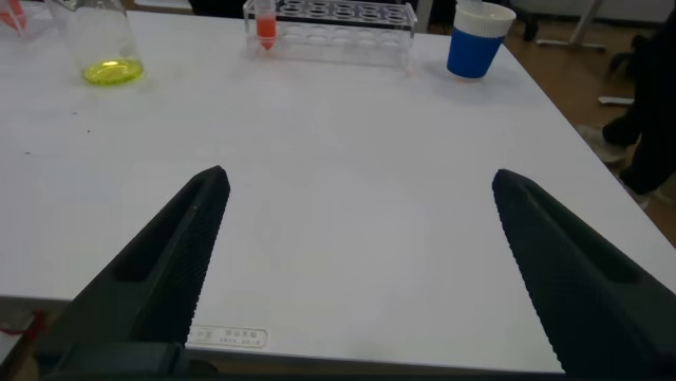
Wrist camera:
From the lens, the spot at (233,134) is about thirty-seven centimetres away.
The spot at (512,345) lies at roughly twenty-two centimetres from the camera.
The camera's distance to the spot at (81,101) comes out to forty centimetres.
Comparing the spot at (580,91) with the spot at (500,240), the object at greater depth is the spot at (580,91).
The spot at (26,239) sits twenty-six centimetres from the camera.
In this image, the depth of the spot at (439,261) is roughly twenty-seven centimetres.
Taking depth into account, the spot at (233,134) and the spot at (500,240) are twenty-eight centimetres apart.
The Euclidean distance from the spot at (439,261) to the spot at (81,101) measures forty-three centimetres.
